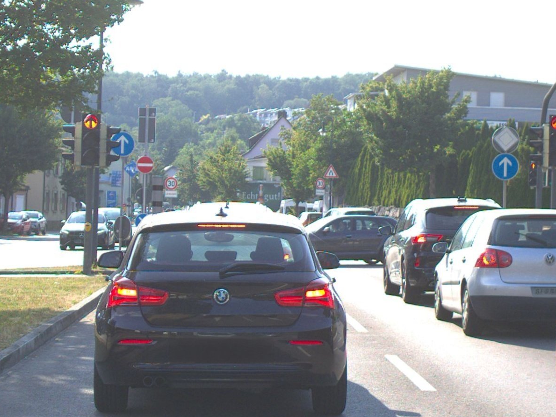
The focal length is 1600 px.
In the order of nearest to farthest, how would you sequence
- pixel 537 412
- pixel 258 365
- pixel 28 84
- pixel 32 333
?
pixel 258 365, pixel 537 412, pixel 32 333, pixel 28 84

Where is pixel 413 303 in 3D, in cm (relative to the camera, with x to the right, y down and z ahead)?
(212, 147, 2518)

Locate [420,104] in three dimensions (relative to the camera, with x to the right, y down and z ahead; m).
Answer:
(5.99, -4.34, 67.51)

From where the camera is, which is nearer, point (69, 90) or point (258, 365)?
point (258, 365)

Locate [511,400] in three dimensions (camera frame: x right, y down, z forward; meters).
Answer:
(1.82, 1.49, 12.52)

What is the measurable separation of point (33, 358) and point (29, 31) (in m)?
8.72

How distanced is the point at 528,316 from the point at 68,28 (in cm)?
819

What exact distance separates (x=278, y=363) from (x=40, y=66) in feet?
39.5

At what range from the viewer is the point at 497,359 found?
52.1 ft

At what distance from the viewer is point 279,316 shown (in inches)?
418

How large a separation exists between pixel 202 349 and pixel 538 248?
817 cm

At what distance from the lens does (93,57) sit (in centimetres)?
2205

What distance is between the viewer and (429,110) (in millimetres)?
66986

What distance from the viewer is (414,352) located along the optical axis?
54.2 ft

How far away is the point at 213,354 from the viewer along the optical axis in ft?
34.5

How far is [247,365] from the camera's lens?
34.5 ft

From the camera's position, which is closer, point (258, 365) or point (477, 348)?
point (258, 365)

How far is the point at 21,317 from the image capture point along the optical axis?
61.9 feet

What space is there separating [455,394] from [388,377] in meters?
1.25

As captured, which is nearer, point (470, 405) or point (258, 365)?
point (258, 365)

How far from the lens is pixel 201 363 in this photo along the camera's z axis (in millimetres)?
10563

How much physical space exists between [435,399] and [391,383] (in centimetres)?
105

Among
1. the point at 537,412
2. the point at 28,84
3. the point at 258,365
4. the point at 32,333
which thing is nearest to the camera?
the point at 258,365
